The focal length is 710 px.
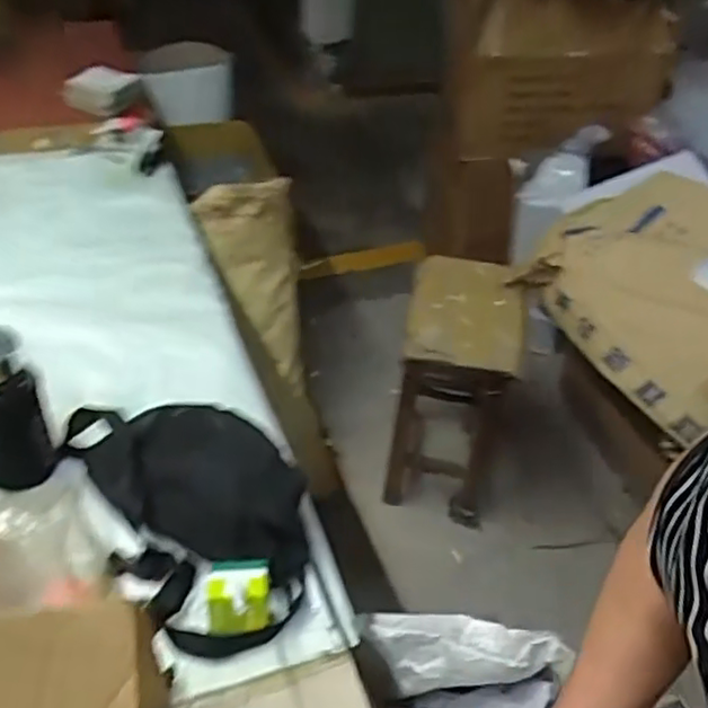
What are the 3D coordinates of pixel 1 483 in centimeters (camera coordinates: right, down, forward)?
(-38.8, 14.2, 78.4)

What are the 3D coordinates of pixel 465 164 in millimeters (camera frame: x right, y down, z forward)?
(337, -577, 2159)

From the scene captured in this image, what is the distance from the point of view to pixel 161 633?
2.119 ft

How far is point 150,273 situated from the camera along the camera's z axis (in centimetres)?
112.6

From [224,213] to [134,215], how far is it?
204mm

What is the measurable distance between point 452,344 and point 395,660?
0.73 metres

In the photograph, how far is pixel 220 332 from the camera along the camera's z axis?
1037 mm

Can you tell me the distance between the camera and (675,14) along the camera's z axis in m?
2.21

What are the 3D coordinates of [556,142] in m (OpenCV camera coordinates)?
(0.634, -0.662, 2.229)

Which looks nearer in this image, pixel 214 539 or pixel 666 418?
pixel 214 539

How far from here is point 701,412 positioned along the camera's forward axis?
1.28 m

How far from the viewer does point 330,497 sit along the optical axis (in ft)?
5.64

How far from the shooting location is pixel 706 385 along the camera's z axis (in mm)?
1283

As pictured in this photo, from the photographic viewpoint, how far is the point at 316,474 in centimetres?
172.8

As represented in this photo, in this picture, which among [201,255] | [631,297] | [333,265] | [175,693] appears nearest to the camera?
[175,693]

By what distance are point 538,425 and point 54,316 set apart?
129.5 cm

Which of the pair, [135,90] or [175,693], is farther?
[135,90]

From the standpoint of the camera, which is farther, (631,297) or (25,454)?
(631,297)

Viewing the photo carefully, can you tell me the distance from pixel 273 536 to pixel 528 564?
3.788ft

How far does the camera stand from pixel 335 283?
2.45 metres

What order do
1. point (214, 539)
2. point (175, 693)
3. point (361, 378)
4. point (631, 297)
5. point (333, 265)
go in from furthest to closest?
point (333, 265), point (361, 378), point (631, 297), point (214, 539), point (175, 693)

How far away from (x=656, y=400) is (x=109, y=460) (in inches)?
38.76

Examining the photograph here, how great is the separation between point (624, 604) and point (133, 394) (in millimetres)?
636
